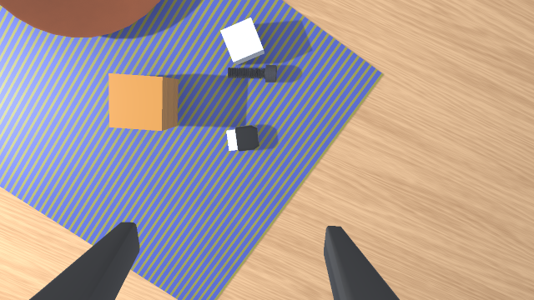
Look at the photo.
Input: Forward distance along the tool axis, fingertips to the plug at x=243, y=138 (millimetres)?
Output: Roughly 227 millimetres
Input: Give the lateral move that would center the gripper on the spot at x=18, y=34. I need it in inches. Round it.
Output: Left by 10 inches
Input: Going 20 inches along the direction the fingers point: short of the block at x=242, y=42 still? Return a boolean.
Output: False
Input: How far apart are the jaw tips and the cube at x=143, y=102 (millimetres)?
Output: Roughly 231 millimetres
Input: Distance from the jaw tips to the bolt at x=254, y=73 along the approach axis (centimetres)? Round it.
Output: Roughly 25 centimetres
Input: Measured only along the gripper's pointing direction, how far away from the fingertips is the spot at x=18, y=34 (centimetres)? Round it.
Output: Roughly 28 centimetres
